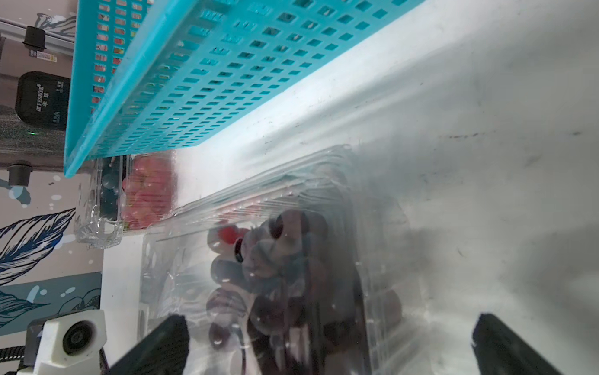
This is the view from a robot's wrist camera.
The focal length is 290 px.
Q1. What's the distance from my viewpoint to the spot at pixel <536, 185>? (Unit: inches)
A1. Around 3.9 in.

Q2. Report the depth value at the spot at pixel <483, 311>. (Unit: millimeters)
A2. Around 112 mm.

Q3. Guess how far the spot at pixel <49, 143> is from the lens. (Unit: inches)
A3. Around 18.8 in.

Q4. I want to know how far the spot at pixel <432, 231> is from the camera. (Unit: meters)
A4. Around 0.128 m.

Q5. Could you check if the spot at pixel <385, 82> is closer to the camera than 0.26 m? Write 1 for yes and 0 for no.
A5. 1

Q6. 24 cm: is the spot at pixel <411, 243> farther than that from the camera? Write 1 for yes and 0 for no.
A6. 0

